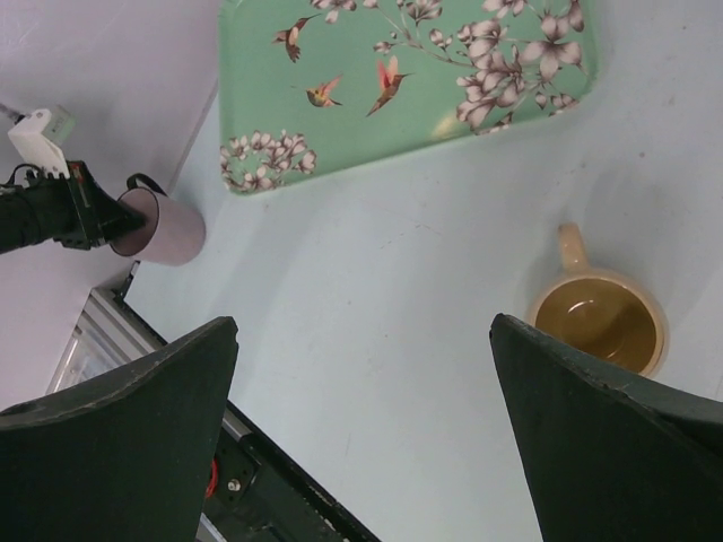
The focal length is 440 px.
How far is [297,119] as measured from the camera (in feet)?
1.80

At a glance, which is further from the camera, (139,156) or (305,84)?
(139,156)

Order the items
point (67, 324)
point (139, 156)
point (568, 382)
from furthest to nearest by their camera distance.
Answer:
1. point (67, 324)
2. point (139, 156)
3. point (568, 382)

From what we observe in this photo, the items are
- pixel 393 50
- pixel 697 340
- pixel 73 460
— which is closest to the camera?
pixel 73 460

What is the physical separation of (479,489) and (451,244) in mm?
239

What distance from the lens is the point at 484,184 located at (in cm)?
44.5

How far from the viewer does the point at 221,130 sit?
1.934 feet

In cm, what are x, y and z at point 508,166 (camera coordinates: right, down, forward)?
(14.1, -10.6, 43.5)

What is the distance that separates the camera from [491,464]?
41.5cm

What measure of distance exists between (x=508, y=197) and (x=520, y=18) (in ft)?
0.60

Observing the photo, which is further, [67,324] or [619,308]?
[67,324]

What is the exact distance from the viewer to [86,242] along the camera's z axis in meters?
0.50

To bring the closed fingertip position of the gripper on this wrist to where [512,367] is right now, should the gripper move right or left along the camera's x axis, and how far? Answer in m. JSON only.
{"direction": "right", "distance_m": 0.044}

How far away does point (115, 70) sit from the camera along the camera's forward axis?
56.5 cm

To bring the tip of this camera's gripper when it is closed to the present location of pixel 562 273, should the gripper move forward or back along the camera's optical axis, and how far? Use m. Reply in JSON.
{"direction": "forward", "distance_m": 0.187}

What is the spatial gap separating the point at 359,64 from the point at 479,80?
14.7 cm

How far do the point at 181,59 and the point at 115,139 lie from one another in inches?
5.77

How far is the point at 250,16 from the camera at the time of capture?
0.60 meters

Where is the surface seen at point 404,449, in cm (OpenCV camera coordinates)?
(4.0, 18.2, 45.4)

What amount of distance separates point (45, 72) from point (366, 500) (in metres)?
0.61

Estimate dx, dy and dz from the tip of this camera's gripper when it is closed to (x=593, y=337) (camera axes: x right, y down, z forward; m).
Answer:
(0.199, 0.039, 0.234)

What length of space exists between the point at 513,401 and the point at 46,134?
53.0cm

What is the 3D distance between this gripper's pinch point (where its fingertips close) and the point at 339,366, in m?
0.36

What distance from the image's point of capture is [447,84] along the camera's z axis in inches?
18.38

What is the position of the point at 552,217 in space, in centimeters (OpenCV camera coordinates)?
(17.5, -5.3, 41.3)

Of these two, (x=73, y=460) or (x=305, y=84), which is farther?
(x=305, y=84)

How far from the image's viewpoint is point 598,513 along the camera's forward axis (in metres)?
0.08
